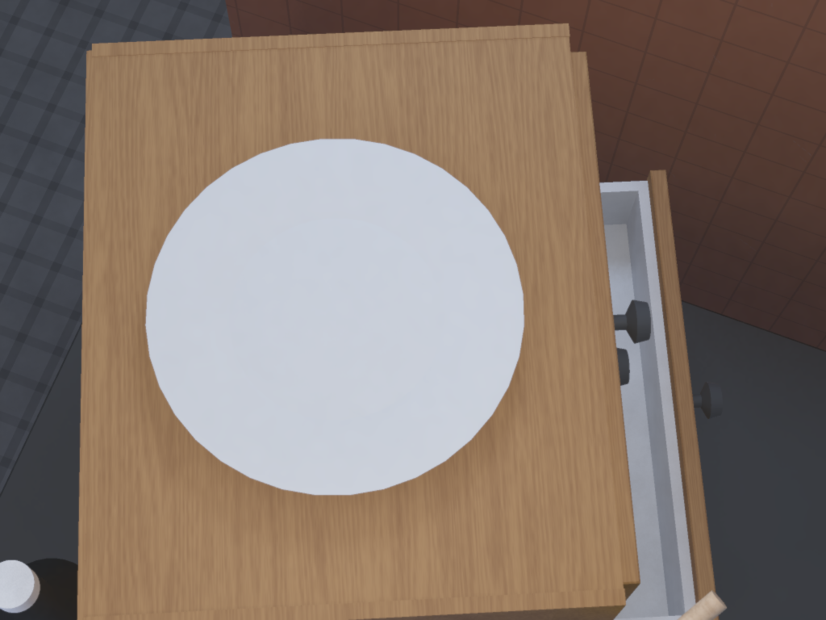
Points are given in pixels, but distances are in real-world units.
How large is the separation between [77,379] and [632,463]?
1.553ft

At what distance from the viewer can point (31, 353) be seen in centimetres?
198.3

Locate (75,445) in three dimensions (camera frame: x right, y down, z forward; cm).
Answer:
(-28.1, 11.3, 132.1)

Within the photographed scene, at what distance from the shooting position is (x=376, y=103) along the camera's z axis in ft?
3.264

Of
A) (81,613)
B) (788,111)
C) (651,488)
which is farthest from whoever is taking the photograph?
(788,111)

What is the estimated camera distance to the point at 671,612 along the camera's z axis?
3.803 feet

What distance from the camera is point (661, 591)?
1178mm

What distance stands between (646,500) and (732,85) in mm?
347

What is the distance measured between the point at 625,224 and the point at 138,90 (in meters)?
0.449

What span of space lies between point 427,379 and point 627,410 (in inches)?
13.23

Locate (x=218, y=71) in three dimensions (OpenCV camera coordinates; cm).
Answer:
(-12.3, -15.1, 100.1)

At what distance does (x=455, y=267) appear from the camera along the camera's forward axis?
949 mm

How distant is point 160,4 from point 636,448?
1.189 m

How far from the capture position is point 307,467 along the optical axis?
0.902 m

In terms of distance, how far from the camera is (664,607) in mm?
1174

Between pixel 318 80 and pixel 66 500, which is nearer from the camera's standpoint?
pixel 318 80

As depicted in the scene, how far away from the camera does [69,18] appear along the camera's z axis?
2.143 metres

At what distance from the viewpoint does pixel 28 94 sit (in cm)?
210.4

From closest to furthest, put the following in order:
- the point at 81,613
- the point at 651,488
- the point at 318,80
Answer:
the point at 81,613 → the point at 318,80 → the point at 651,488

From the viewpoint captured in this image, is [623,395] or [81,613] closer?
[81,613]

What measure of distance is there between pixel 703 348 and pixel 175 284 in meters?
0.573

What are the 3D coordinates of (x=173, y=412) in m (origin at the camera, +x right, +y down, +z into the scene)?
(-0.140, 0.060, 0.926)

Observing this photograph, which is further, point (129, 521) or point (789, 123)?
point (789, 123)
